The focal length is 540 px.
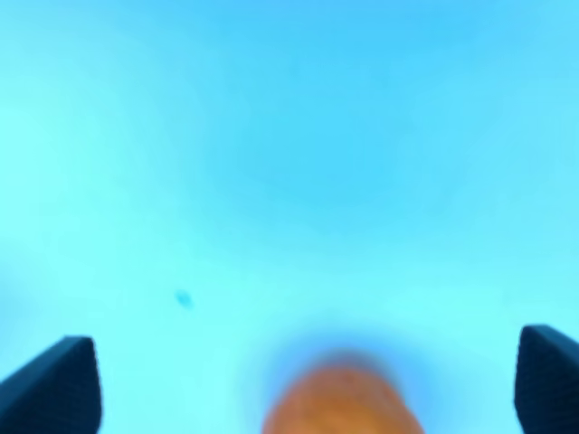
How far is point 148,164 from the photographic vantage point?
24.2 centimetres

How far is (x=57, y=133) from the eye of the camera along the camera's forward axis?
238 mm

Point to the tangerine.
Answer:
[343, 398]

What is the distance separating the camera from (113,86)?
0.236m

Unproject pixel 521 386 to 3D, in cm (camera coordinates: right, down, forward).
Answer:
(5.0, 3.5, 11.8)

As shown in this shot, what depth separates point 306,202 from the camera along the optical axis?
0.248 meters

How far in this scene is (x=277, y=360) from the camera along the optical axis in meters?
0.260

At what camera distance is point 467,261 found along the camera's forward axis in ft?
0.843

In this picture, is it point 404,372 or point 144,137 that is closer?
point 144,137

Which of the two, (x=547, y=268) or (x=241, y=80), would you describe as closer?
(x=241, y=80)

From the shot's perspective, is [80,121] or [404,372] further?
[404,372]

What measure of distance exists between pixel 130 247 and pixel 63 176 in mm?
42

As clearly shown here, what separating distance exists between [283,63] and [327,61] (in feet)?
0.064

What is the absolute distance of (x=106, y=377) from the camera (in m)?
0.257

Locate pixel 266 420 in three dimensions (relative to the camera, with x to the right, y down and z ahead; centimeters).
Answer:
(-1.0, 9.4, 26.0)

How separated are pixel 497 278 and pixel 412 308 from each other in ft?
0.138

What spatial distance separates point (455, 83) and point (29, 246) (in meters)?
0.203

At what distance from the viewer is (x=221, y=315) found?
25.5 centimetres
